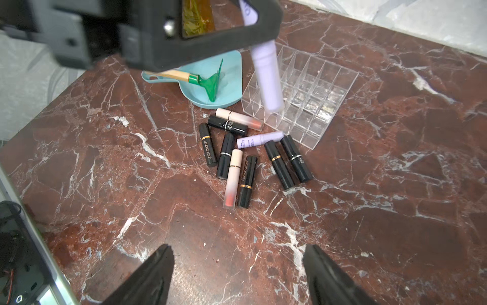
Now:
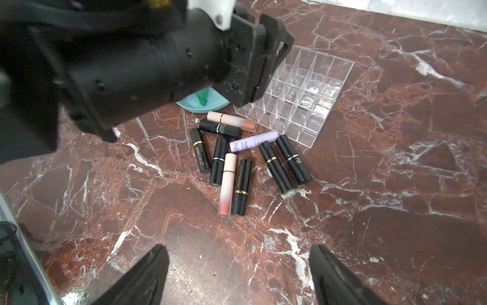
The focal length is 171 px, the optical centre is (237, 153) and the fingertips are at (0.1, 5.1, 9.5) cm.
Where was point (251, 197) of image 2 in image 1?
[254, 192]
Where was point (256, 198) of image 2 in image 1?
[259, 193]
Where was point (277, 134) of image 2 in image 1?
[282, 134]
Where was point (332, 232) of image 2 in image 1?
[329, 228]
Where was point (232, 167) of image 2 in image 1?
[238, 162]
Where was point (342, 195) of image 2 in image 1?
[339, 195]
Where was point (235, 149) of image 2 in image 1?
[242, 146]
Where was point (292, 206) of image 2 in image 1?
[292, 202]
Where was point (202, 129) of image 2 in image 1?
[210, 125]
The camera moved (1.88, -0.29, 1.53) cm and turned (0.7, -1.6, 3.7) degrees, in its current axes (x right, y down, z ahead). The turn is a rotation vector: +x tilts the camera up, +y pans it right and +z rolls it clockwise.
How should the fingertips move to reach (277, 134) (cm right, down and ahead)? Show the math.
In image 1: (282, 134)
Lens distortion: small
Without the rotation = (282, 134) rotated by (-0.7, 1.6, -3.7) degrees = (286, 133)
Shift in x = 286 - 277 = 9 px, too small to triangulate
Depth: about 27.8 cm
Right of the camera: about 6.5 cm
Down from the camera: about -2.9 cm
From the fingertips = (right, down, depth) - fingertips = (6.5, -2.9, 27.8) - (0.1, 5.1, 9.5) = (6.4, -8.0, 18.3) cm
Between the fingers? no
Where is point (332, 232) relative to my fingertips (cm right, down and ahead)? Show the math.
In image 1: (329, 228)
Lens distortion: small
Without the rotation = (329, 228) rotated by (-0.7, 1.6, -3.7) degrees = (341, 225)
Shift in x = 341 - 332 = 9 px, too small to triangulate
Depth: about 22.6 cm
Right of the camera: about 12.6 cm
Down from the camera: about 9.7 cm
From the fingertips = (right, down, depth) - fingertips = (12.6, 9.7, 22.6) - (0.1, 5.1, 9.5) = (12.5, 4.6, 13.1) cm
Between the fingers? no
